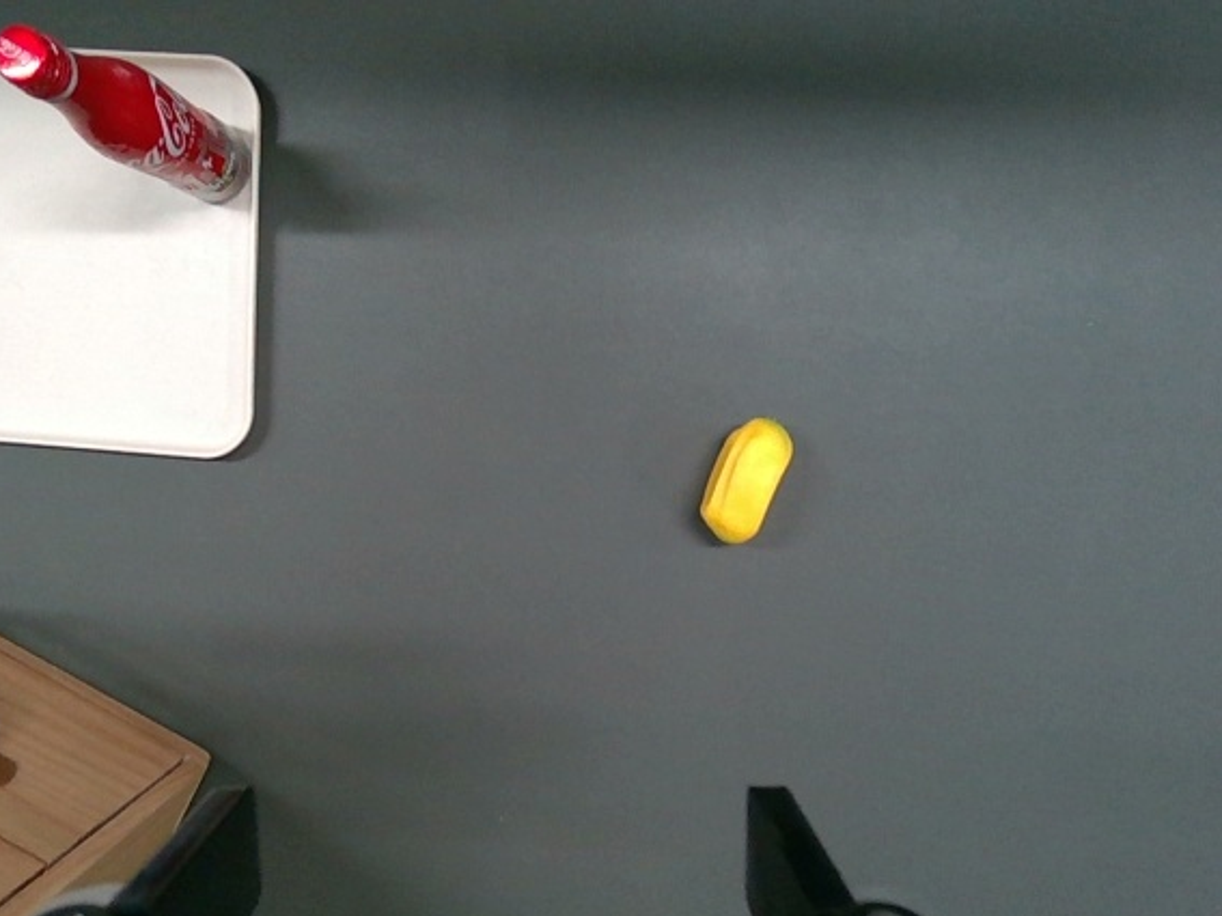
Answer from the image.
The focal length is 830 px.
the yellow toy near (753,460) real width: 38mm
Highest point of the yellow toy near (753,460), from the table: 45mm
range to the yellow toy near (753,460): 526mm
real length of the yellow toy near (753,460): 81mm
